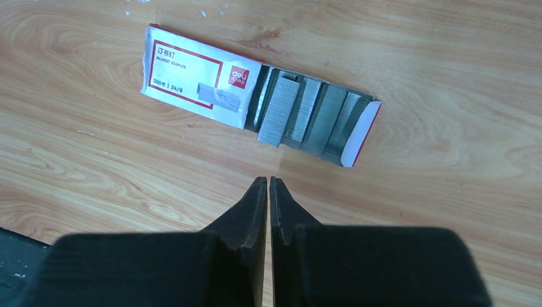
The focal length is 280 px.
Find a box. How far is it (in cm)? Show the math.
Pixel: (305, 113)
Edge pixels: (142, 61), (366, 134)
Size in the image = √((366 - 142)² + (134 - 61)²) = 236 px
Real size ≈ 13.0 cm
Depth = focal length × real size / size in the image = 280 × 13.0 / 236 = 15.4 cm
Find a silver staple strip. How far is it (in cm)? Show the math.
Pixel: (287, 87)
Edge pixels: (267, 143), (289, 79)
Size in the image = √((289 - 267)² + (143 - 79)²) = 68 px
Real size ≈ 3.5 cm
Depth = focal length × real size / size in the image = 280 × 3.5 / 68 = 14.4 cm
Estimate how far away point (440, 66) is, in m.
0.134
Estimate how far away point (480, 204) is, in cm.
14.9
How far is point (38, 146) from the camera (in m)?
0.210
